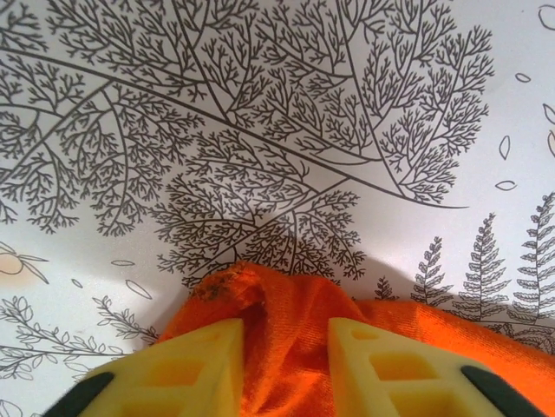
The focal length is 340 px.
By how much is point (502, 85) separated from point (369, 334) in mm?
72

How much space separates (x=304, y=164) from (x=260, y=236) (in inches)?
0.94

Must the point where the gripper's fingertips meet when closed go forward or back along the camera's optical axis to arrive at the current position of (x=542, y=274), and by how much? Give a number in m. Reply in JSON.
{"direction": "forward", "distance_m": 0.024}

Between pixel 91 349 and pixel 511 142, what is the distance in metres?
0.14

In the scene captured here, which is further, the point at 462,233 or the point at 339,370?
the point at 462,233

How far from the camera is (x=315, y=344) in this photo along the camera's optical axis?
0.295ft

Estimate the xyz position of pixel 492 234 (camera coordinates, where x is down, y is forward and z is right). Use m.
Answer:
(0.008, 0.107, 0.068)

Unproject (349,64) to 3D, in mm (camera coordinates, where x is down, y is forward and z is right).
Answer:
(-34, 80, 16)

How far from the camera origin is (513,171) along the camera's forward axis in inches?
3.89

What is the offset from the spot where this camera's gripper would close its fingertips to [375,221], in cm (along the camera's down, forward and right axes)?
(-3.1, 0.5, 2.6)

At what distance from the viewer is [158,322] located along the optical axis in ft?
0.34

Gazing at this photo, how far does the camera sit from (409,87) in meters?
0.08

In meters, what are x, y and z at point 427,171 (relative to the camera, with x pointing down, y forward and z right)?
(-0.011, 0.095, 0.041)

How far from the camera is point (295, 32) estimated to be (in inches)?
2.97

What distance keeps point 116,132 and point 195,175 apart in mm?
21

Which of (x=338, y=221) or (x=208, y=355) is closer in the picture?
(x=208, y=355)

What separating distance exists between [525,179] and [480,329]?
0.05 meters

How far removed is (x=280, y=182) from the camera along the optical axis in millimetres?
90

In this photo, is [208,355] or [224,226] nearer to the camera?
[208,355]

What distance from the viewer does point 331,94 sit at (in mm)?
82

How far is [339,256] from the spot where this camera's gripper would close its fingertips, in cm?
2.7

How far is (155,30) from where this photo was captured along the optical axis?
7.1 cm

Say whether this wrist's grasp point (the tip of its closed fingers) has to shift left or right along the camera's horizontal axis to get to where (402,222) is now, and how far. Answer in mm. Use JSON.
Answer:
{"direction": "right", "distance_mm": 35}

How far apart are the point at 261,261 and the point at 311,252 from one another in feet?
0.05

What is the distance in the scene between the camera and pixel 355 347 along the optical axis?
0.07 m
